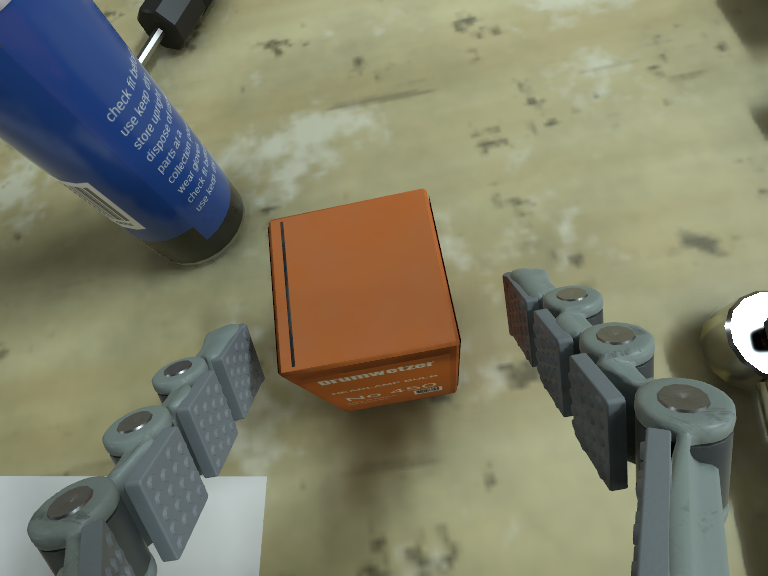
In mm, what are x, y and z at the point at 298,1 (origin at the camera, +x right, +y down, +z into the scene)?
(-55, -184, 305)

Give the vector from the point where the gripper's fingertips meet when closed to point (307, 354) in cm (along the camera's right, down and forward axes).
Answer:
(-1.9, 0.0, -1.8)

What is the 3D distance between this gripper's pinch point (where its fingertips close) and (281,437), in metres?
0.09

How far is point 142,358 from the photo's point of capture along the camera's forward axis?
230 millimetres

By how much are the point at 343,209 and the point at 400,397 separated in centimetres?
8.3

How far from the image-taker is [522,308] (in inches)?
5.28

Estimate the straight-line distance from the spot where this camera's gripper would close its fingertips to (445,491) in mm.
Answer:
81

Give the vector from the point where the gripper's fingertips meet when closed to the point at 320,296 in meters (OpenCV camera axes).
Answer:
(-0.016, -0.015, -0.013)

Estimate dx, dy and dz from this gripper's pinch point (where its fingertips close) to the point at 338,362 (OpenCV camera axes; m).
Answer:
(-0.011, 0.002, -0.020)

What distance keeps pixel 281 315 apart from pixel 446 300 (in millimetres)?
47

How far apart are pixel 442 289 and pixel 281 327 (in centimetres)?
4.6

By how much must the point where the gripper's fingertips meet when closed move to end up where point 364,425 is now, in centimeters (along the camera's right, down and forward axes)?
(-0.7, 4.1, 5.6)

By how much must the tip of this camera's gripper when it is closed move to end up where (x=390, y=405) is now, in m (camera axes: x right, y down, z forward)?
(0.004, 0.033, 0.058)

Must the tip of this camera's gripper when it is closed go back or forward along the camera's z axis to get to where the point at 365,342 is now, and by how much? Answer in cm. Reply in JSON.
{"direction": "back", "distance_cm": 1.9}

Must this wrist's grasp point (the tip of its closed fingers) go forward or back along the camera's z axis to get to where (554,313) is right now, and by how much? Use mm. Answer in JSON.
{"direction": "back", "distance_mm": 25}

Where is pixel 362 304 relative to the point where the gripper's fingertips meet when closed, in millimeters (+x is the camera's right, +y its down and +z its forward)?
(-4, -13, -15)

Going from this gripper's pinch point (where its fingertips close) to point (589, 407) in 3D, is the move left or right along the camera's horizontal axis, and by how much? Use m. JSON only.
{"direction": "right", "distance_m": 0.043}

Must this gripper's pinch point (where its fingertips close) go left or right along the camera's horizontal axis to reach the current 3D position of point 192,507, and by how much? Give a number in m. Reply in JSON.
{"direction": "left", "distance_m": 0.042}

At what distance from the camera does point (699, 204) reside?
22.0 centimetres

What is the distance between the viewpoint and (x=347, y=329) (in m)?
0.13
